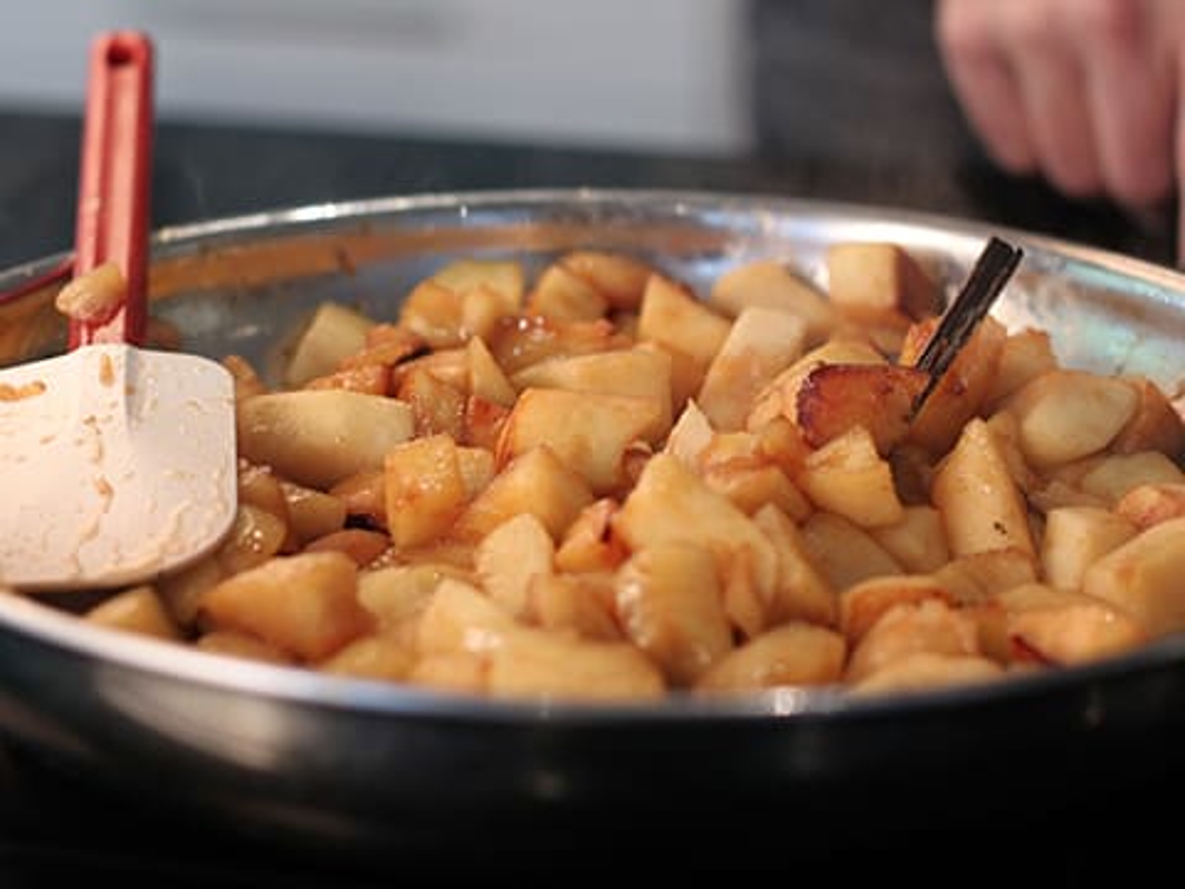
Input: Can u tell how long the golden brown apple cube @ (x=322, y=433) is
(a) 0.2 in (b) 0.4 in (c) 1.6 in (d) 0.8 in
Output: (c)
Input: Edge to edge, how wide is the golden brown apple cube @ (x=322, y=433)?
Output: 0.9 in
Input: the depth at the red spatula handle?
(a) 12.7 in (b) 52.8 in (c) 107.6 in (d) 25.9 in
Output: (d)
Input: Along the viewing direction, how far away is the golden brown apple cube @ (x=322, y=433)?
(a) 14.1 in (b) 24.2 in (c) 41.8 in (d) 71.9 in
Output: (b)
